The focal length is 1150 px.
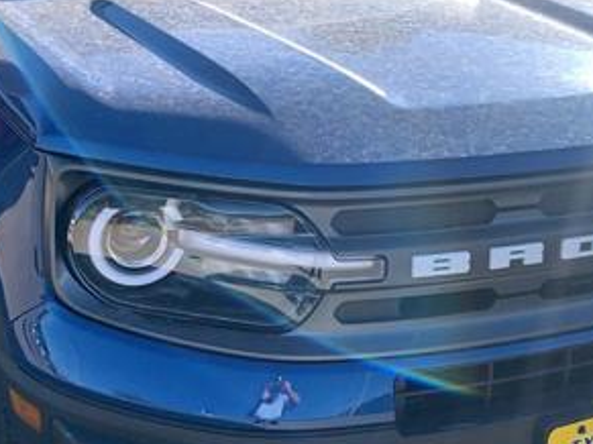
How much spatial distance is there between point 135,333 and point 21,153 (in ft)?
1.58

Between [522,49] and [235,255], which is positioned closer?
[235,255]

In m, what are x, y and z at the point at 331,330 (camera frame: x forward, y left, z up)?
(2.10, -0.06, -0.20)

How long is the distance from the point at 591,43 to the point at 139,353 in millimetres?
1315

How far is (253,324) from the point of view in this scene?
2099 millimetres

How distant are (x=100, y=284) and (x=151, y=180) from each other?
0.23 meters

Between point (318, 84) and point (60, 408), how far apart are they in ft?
2.61

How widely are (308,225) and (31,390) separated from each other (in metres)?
0.61

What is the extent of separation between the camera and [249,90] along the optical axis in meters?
2.25

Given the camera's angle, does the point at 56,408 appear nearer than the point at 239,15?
Yes

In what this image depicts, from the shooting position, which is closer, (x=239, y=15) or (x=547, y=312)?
(x=547, y=312)

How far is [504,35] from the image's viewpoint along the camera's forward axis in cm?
271

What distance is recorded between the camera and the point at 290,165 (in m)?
2.04

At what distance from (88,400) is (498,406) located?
2.47 feet

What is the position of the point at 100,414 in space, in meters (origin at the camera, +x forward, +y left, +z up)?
(2.05, 0.35, -0.34)

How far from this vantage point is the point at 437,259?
2.11 m

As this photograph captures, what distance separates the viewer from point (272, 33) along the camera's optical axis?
2.62 meters

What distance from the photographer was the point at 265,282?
6.86 ft

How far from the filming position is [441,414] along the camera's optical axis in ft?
6.97

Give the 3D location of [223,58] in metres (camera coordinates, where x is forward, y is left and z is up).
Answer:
(2.42, 0.15, 0.35)

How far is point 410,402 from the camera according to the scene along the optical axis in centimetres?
210
